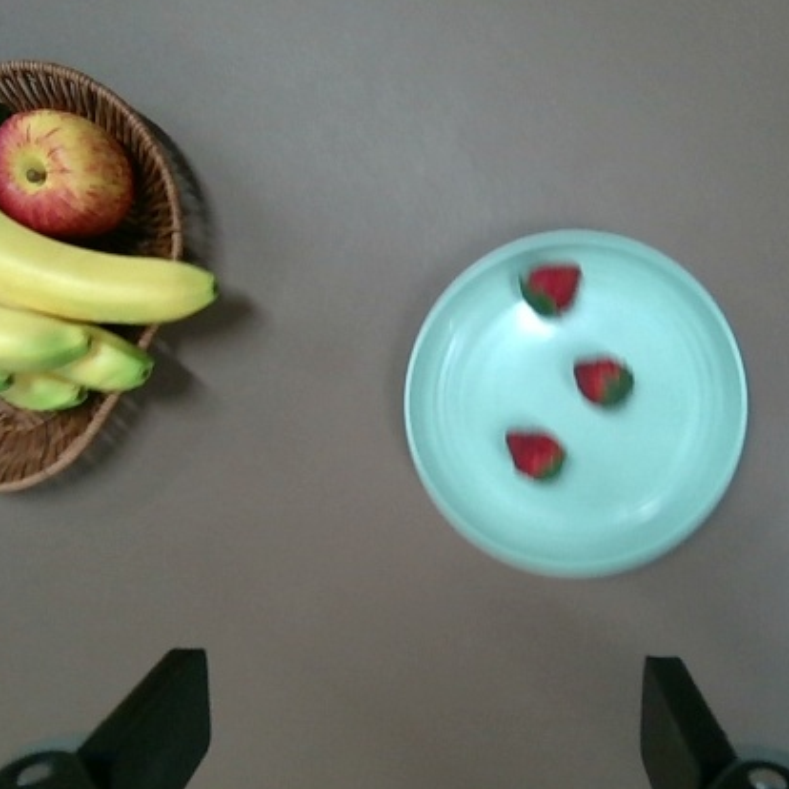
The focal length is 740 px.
Could you tell me whether the strawberry at (549,286) would fit into a gap 0.02 m wide?
[A] No [B] Yes
[A]
Before I do anything, I need to know how wide the mint-green plate at (650,465) is.
[A] 0.199 m [B] 0.108 m
[A]
how far away is the mint-green plate at (650,465) from the red-yellow apple at (58,172)
[A] 0.380 m [B] 0.175 m
[A]
